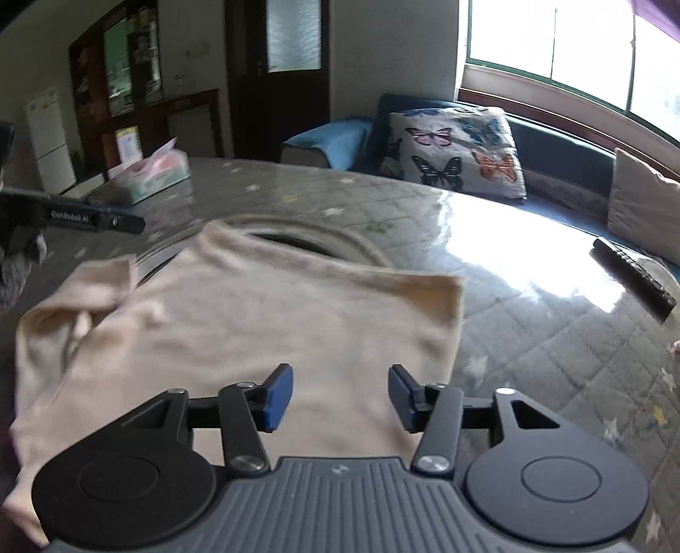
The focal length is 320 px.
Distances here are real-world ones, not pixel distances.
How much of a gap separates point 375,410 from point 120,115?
8.602 ft

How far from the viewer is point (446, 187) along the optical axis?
124.5 cm

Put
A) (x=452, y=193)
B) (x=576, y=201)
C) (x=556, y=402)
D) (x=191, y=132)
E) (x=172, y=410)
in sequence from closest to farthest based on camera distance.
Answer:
1. (x=172, y=410)
2. (x=556, y=402)
3. (x=452, y=193)
4. (x=576, y=201)
5. (x=191, y=132)

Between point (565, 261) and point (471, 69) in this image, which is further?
point (471, 69)

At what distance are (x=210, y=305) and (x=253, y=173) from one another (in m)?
0.341

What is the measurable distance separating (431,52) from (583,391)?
6.074 ft

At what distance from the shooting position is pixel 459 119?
1264mm

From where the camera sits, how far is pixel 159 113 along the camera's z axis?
1.698 meters

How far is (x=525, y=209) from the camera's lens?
119.9 cm

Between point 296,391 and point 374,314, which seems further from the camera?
point 374,314

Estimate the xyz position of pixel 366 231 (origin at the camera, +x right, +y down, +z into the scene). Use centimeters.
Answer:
(2.9, -7.2, 35.2)

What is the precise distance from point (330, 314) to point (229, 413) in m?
0.175

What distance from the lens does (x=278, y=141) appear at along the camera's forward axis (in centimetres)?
220.3

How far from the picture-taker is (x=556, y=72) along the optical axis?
1.473m

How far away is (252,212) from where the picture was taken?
15.41 inches

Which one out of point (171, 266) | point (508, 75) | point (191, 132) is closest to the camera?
point (171, 266)

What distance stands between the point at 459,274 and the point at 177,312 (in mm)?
264

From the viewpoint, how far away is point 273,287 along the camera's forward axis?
27.7 centimetres

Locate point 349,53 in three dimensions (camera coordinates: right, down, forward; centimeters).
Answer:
(4.9, -144.2, 149.1)

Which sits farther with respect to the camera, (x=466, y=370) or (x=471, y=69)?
(x=471, y=69)

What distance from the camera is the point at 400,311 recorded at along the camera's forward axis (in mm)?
249

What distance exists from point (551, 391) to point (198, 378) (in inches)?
10.09

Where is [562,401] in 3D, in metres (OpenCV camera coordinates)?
(0.163, 0.078, 0.182)
